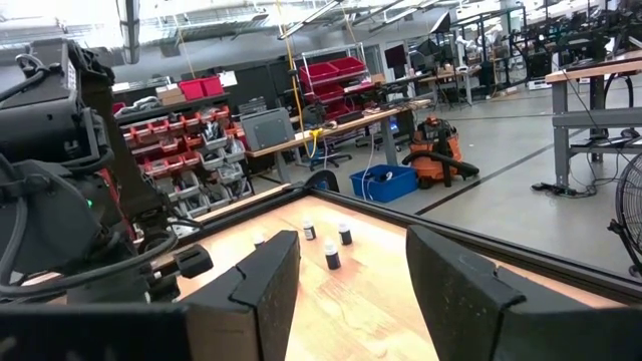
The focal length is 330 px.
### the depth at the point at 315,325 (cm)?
37.1 centimetres.

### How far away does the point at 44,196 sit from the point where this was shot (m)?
0.225 metres.

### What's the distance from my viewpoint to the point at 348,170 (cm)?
369.2 centimetres.

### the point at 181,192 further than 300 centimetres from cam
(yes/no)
No.

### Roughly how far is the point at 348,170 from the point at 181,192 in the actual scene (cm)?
194.4 centimetres.

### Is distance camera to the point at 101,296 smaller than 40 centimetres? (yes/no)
Yes.

